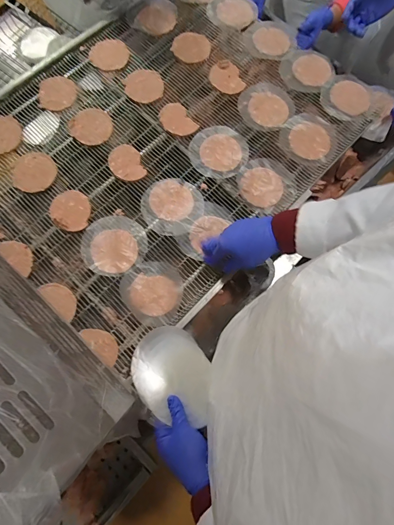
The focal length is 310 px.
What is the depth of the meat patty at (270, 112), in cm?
68.2
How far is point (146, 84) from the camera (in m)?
0.688
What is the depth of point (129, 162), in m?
0.642
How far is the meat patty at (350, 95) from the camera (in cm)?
69.6
